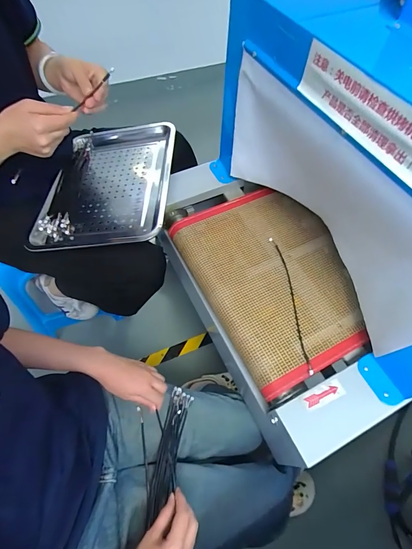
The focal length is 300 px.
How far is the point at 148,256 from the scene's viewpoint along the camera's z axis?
0.64 metres

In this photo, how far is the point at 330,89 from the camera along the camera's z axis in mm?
379

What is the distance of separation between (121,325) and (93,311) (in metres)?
0.18

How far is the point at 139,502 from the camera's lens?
46.5 cm

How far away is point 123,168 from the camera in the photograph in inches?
29.44

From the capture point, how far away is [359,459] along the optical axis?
0.95 meters

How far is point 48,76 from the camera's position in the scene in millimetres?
628

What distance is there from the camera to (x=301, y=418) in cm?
45.6

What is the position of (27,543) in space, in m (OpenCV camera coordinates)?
(-0.195, 0.295, 0.334)

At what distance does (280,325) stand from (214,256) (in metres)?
0.19

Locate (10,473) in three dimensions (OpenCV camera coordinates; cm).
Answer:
(-20.9, 21.3, 32.6)

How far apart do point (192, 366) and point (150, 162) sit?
682 mm

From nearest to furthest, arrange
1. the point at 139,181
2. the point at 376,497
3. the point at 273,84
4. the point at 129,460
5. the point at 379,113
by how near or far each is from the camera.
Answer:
1. the point at 379,113
2. the point at 273,84
3. the point at 129,460
4. the point at 139,181
5. the point at 376,497

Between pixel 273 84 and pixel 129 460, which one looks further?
pixel 129 460

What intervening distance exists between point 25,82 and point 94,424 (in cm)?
72.1

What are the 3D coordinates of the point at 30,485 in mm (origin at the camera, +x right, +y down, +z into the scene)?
(-200, 240, 346)

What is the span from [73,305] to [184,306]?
398mm

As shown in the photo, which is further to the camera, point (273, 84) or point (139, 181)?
point (139, 181)

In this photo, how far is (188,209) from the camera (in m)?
0.72

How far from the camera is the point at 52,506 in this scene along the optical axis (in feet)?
1.22

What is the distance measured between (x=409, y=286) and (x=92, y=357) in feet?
1.54

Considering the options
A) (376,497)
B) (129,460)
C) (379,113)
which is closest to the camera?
(379,113)

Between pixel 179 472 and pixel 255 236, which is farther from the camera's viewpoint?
pixel 255 236
